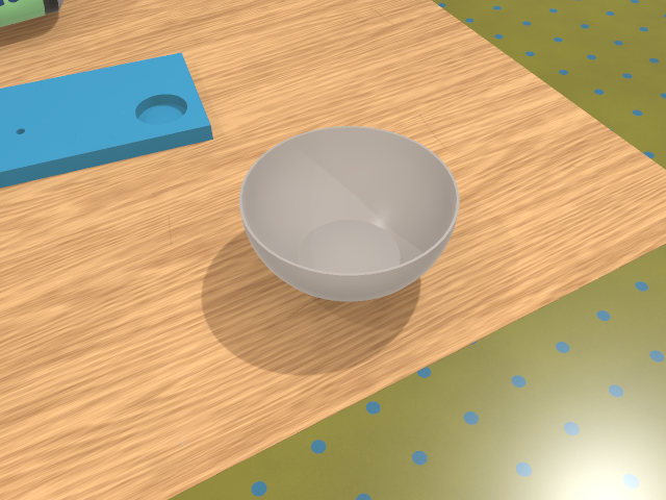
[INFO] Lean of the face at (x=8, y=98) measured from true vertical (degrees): 90
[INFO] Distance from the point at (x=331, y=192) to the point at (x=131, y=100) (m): 0.129
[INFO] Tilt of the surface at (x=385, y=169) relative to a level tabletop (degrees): 64
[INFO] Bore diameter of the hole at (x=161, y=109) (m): 0.027
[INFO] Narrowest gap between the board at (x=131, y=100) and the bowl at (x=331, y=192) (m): 0.070
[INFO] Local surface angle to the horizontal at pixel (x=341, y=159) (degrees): 68
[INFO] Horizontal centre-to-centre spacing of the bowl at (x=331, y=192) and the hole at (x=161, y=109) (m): 0.136
